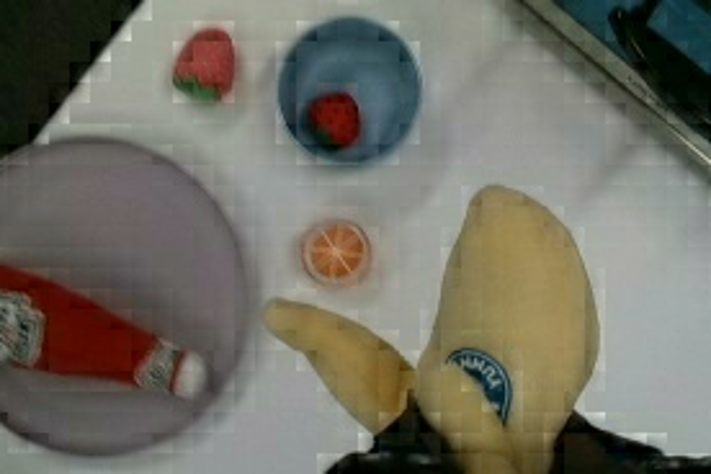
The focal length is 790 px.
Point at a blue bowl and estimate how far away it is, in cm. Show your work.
Location: (351, 57)
Endpoints: (279, 91), (421, 91)
Apparent size = 421 - 279 = 142 px
Physical size ≈ 10.7 cm
Depth = focal length × physical size / apparent size = 790 × 10.7 / 142 = 59.5 cm
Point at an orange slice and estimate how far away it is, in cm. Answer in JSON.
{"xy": [325, 258], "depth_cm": 60.1}
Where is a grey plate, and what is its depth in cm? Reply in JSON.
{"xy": [86, 212], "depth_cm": 61.0}
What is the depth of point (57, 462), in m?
0.610
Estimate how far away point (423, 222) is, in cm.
62.3
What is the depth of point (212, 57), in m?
0.578
